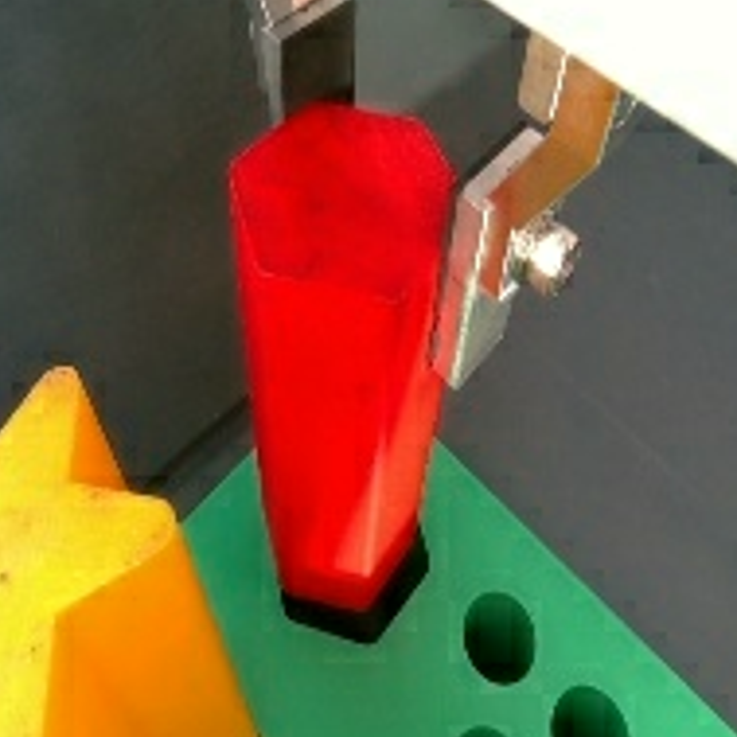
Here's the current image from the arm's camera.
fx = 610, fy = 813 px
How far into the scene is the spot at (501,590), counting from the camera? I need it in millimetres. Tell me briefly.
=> 193 mm or so.
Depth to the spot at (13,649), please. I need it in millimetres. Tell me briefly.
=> Roughly 81 mm from the viewpoint.
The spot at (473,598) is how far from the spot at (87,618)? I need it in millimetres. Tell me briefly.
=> That's roughly 131 mm.
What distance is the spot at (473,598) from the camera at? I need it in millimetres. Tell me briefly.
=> The camera is 192 mm from the spot at (473,598).
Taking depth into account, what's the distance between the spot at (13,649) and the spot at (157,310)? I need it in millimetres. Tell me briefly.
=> Estimated: 190 mm.
